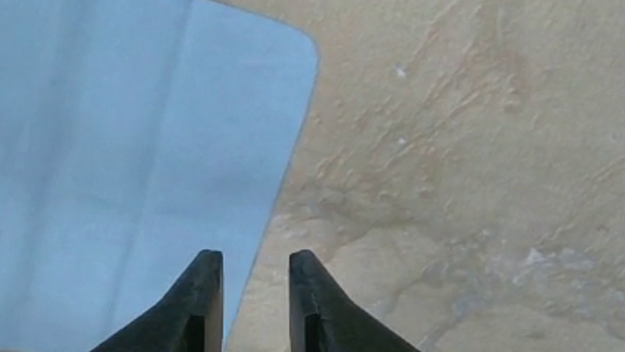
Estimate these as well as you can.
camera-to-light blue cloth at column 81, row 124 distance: 0.200 m
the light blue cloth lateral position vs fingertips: Left: 0.054 m
